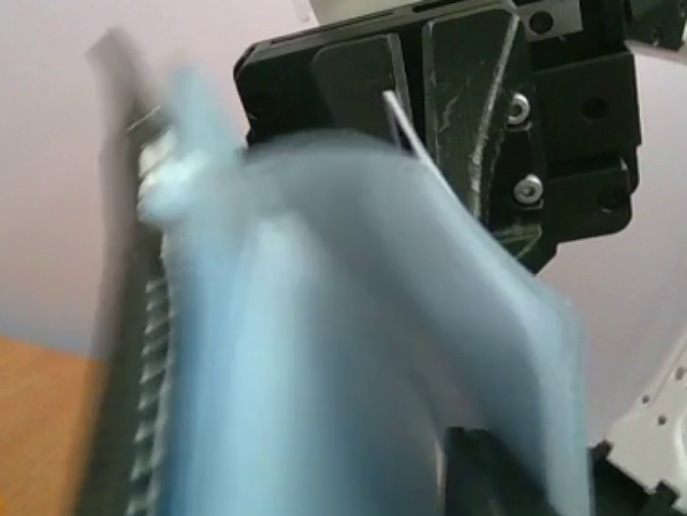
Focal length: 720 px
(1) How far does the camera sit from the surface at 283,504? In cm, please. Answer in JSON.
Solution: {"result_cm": 8.0}
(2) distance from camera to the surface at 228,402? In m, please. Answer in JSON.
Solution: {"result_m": 0.079}
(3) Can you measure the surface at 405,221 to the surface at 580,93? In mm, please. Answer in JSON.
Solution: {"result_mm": 104}
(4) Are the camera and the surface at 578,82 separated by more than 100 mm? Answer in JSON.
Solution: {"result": true}
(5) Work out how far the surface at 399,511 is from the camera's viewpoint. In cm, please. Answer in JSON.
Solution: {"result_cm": 9.0}
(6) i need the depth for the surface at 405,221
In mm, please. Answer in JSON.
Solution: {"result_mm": 90}
